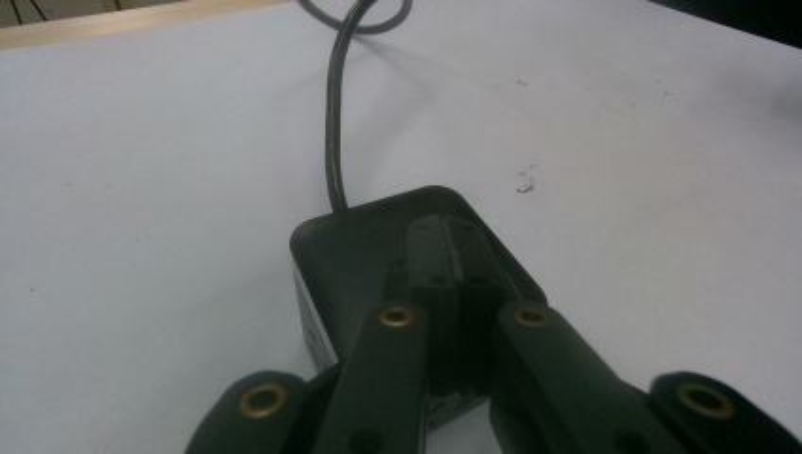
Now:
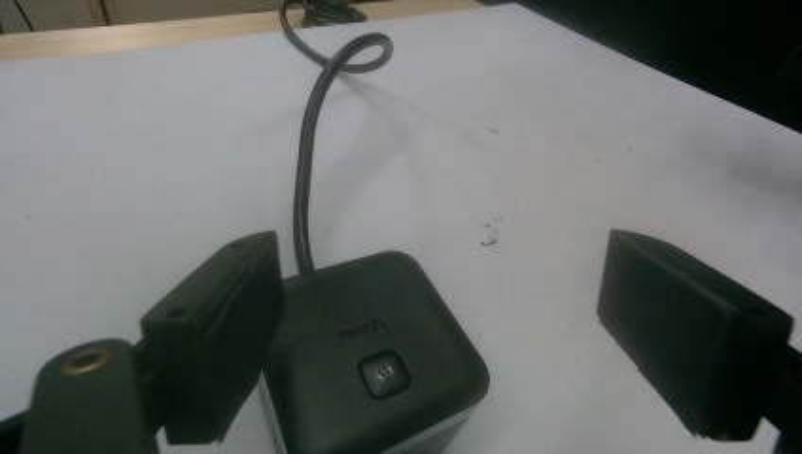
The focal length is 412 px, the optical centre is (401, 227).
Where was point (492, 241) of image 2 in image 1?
[529, 188]
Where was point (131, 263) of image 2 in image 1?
[168, 226]
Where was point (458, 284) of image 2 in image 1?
[497, 231]
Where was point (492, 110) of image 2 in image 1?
[516, 63]
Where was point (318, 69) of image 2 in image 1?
[334, 32]
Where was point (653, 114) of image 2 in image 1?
[687, 57]
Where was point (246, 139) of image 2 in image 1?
[270, 104]
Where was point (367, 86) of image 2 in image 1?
[386, 47]
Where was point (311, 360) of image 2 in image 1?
[363, 287]
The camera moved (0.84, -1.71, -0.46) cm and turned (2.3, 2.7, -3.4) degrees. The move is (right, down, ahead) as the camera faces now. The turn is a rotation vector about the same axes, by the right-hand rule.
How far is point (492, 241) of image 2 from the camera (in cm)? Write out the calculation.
Match in image 1: (529, 188)
Lens distortion: small
Without the rotation = (529, 188) rotated by (-2.3, -2.7, 3.4) degrees = (509, 212)
Parallax in y = 212 − 241 = -29 px
Pixels from centre = 212 − 227 = -15 px
Depth = (focal length × move down − pixels from centre × move ahead) / parallax = (412 × (-1.71) − (-15) × (-0.46)) / (-29) = (-704.52 − 6.9) / (-29) = -711.42 / (-29) = 24.5 cm
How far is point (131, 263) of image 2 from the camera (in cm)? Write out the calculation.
Match in image 1: (168, 226)
Lens distortion: small
Without the rotation = (168, 226) rotated by (-2.3, -2.7, 3.4) degrees = (142, 228)
Parallax in y = 228 − 263 = -35 px
Pixels from centre = 228 − 227 = 1 px
Depth = (focal length × move down − pixels from centre × move ahead) / parallax = (412 × (-1.71) − 1 × (-0.46)) / (-35) = (-704.52 − (-0.46)) / (-35) = -704.06 / (-35) = 20.1 cm
